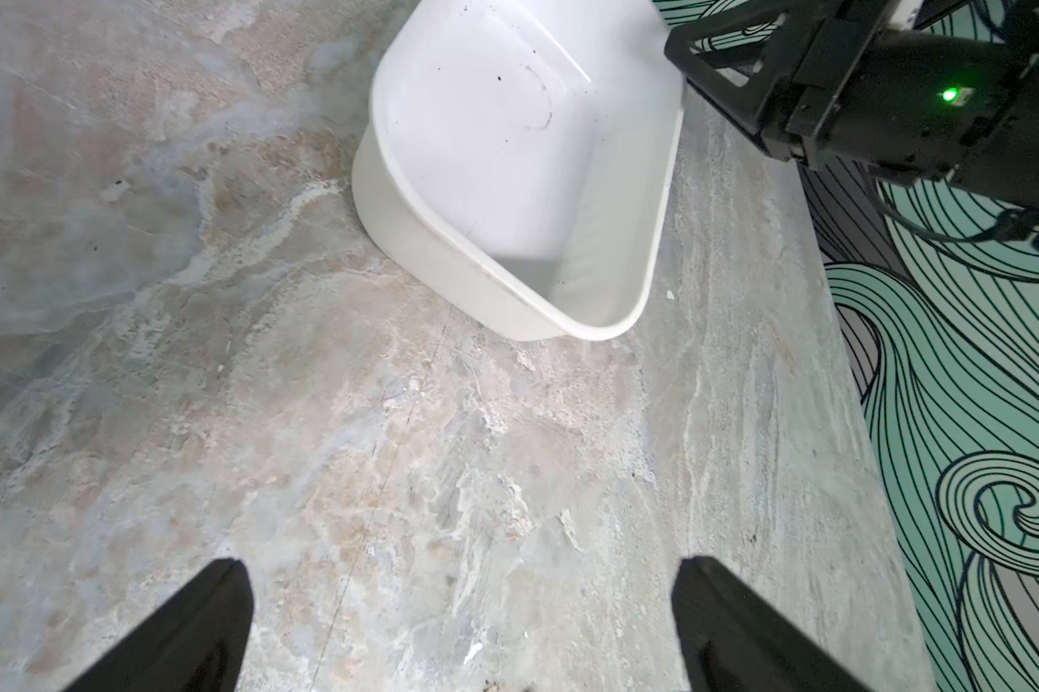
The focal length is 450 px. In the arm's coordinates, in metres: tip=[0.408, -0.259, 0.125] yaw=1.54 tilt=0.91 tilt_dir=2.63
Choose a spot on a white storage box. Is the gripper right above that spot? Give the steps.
White storage box: pixel (518, 153)
Going straight down, the gripper lands at: (323, 529)
Gap right in the image ≈ 0.107 m
Gap up in the image ≈ 0.213 m
Image right, in the arm's axes = (cos(yaw), sin(yaw)) = (cos(1.54), sin(1.54)) = (0.031, 1.000)
Image up, in the arm's axes = (-sin(yaw), cos(yaw)) = (-1.000, 0.031)
Move = gap right × image right + gap up × image up = 0.107 × (0.031, 1.000) + 0.213 × (-1.000, 0.031) = (-0.210, 0.114) m
New position = tip + move = (0.408, -0.259) + (-0.210, 0.114) = (0.198, -0.145) m
Length of the move = √((-0.210)² + 0.114²) = 0.239 m
Lined up (within 0.02 m)? 0.239 ≥ 0.02, so no
